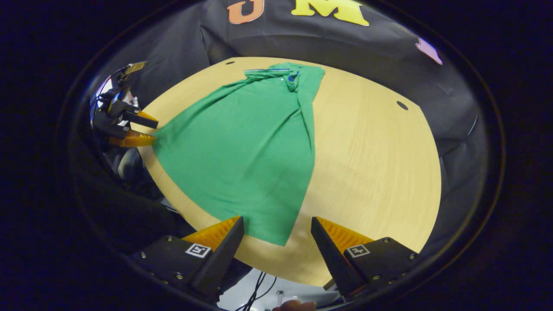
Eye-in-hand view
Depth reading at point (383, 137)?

Point (383, 137) sits 0.227 m from the camera.

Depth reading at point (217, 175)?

Point (217, 175) sits 0.194 m from the camera.

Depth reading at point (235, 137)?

Point (235, 137) sits 0.233 m from the camera.

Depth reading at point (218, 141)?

Point (218, 141) sits 0.230 m from the camera.

